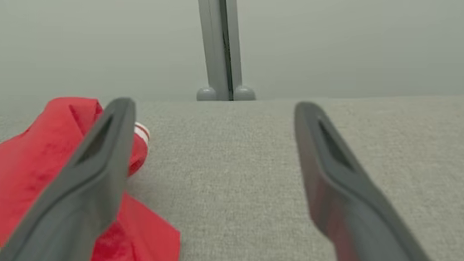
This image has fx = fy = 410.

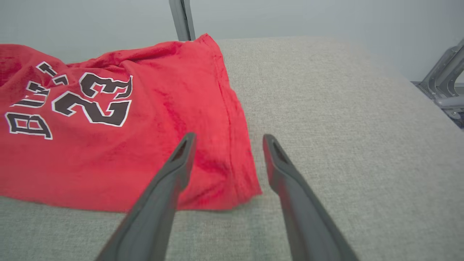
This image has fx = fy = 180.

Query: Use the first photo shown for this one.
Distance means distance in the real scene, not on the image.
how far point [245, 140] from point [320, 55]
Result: Measured point to point, point [245, 140] and point [320, 55] are 37.4 cm apart.
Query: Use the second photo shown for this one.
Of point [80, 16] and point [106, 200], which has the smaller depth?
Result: Of point [80, 16] and point [106, 200], the one in front from the camera's view is point [106, 200].
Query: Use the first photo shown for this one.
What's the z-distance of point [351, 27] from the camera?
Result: As far as I can tell, point [351, 27] is 65.8 cm from the camera.
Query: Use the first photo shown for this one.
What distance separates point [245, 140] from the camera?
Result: The depth of point [245, 140] is 37.0 cm.
